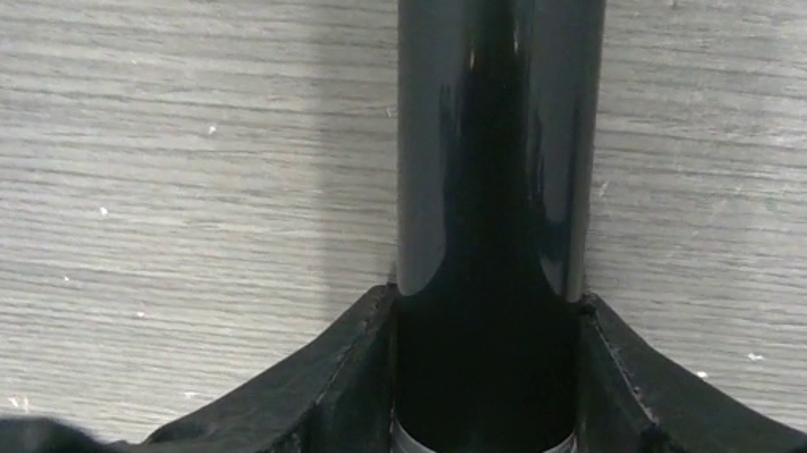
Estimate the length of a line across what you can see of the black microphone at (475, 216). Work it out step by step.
Actual span ≈ 3.2 cm
Edge pixels: (400, 214), (587, 219)
Span in the image = √((587 - 400)² + (219 - 214)²) = 187 px
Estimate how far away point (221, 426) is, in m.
0.076
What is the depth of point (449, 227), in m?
0.111
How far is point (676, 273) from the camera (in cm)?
14.7
